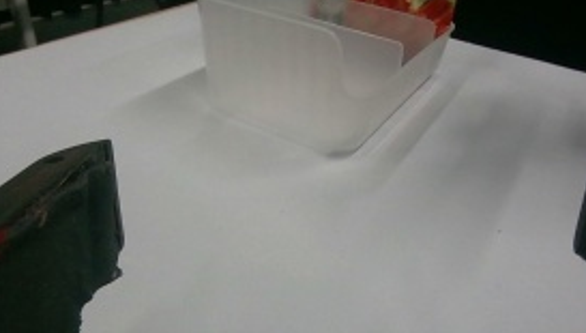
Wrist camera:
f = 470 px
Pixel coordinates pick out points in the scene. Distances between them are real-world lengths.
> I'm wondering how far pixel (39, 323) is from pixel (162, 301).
15.7 centimetres
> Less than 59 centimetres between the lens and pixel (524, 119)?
yep
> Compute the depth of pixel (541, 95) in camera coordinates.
44.1 centimetres
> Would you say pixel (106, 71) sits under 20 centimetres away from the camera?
nope
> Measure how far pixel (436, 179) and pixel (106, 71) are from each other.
29.5 centimetres
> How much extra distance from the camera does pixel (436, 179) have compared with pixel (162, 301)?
9.4 centimetres
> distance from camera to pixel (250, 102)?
34.2 centimetres
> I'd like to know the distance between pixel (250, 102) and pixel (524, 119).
24.0 centimetres
